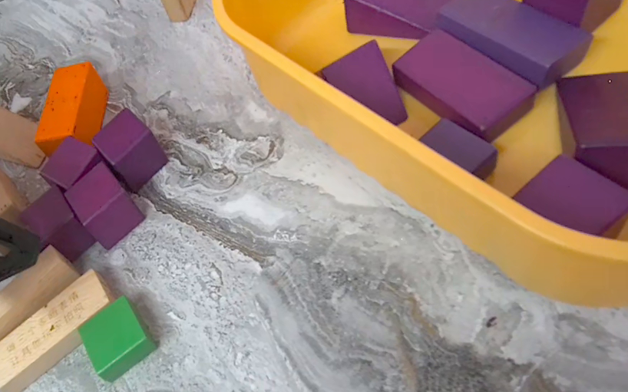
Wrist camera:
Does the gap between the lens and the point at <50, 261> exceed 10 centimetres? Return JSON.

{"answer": true}

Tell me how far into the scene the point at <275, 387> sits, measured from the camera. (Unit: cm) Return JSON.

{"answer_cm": 23.3}

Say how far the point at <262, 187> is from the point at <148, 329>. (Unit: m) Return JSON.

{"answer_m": 0.095}

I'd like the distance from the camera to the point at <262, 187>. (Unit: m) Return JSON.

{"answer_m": 0.291}

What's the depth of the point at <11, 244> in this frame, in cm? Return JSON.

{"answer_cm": 21.4}

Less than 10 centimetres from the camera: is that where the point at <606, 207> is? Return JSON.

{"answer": false}

